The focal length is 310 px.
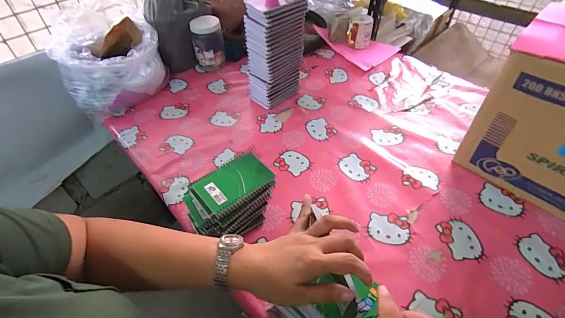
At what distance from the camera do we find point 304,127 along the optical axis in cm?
84.6

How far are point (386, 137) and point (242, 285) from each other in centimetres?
59.9

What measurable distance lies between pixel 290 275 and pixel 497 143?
1.834 feet

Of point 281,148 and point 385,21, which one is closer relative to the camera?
point 281,148

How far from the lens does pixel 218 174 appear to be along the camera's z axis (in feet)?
1.89

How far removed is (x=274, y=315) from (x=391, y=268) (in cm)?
22.6

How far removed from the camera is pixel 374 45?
115.1cm

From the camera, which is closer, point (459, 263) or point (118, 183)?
point (459, 263)

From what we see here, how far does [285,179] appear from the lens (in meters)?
0.72

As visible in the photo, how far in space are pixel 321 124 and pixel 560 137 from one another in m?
0.48

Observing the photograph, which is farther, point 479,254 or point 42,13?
point 42,13

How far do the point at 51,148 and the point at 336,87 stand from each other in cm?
89.2

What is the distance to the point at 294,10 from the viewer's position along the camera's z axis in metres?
0.74

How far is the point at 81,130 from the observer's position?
3.167 ft

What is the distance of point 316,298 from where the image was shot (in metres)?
0.32

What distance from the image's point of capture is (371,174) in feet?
2.41

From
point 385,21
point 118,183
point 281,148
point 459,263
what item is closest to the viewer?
point 459,263

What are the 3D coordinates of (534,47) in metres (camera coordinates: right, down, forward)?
(0.409, -0.182, 0.522)

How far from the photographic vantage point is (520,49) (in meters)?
0.53

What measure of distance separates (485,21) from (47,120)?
196.8 centimetres

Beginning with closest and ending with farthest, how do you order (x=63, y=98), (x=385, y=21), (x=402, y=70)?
(x=63, y=98) < (x=402, y=70) < (x=385, y=21)

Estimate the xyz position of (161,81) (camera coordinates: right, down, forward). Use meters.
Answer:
(-0.376, -0.241, 0.933)

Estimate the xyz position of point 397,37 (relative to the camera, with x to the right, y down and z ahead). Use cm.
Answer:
(46.8, -49.6, 127.8)
